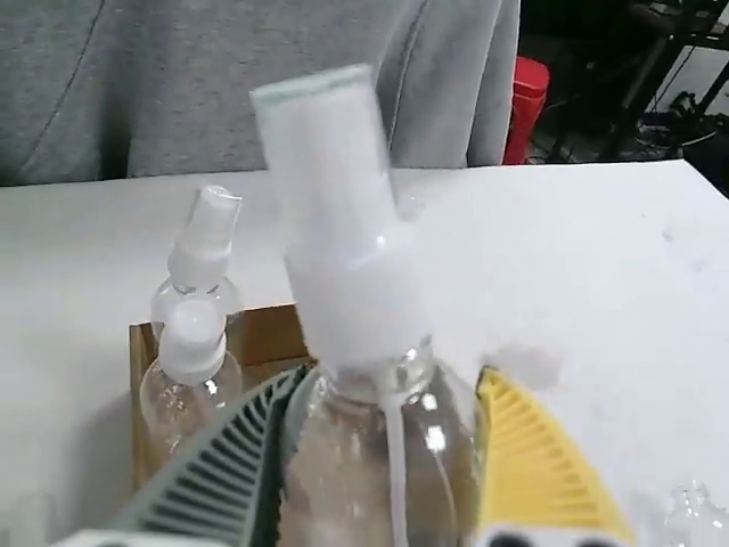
How far is the spot at x=187, y=366 from me, looking through this camera? The depth is 18.0 cm.
So is the spot at x=715, y=139 further from the camera than 300 cm, would you say? Reply YES or NO. NO
i need the depth for the spot at x=579, y=23 It's about 130.4 cm away.
How far apart, point to point, are the spot at x=359, y=29 and the spot at x=579, y=23? I'd say 118.9 cm.
Which is further into the scene, the spot at x=376, y=456 or the spot at x=359, y=29? The spot at x=359, y=29, by depth.
Which is closer: the spot at x=611, y=117, the spot at x=456, y=467? The spot at x=456, y=467, I think.
